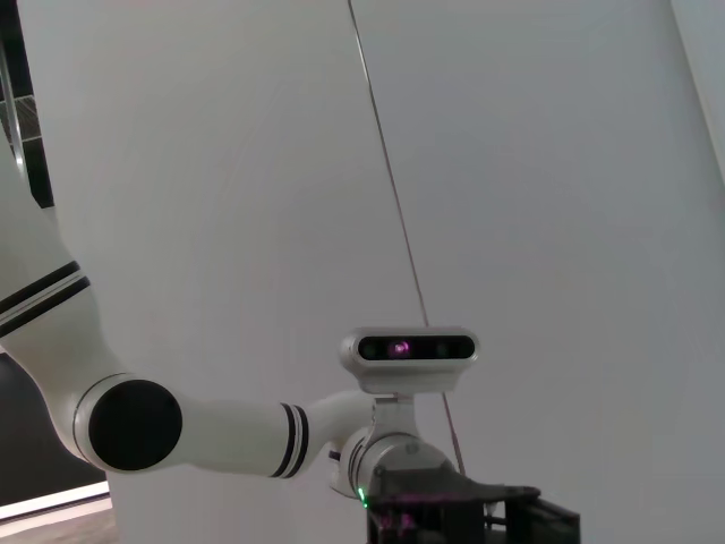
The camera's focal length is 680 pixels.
### Can you tell how far the point at (530, 415) is from the camera?
around 78.5 cm

### Give me the direct distance from the point at (530, 415) to the point at (232, 268).
around 38.1 cm

### In the actual world, the point at (5, 508) is how far from the point at (363, 128)?
around 182.0 cm

### Which one's nearer, the point at (10, 466) or the point at (363, 128)?
the point at (363, 128)

### Tell me the distance between the camera and the point at (5, 508).
around 201.6 cm

### Guess how far the point at (232, 268) is from the lens.
around 79.4 cm

### Tell me how far it is between the point at (443, 426) and the point at (210, 20).
around 54.8 cm

### In this picture, how far from the camera is the point at (443, 426)?
around 78.8 cm

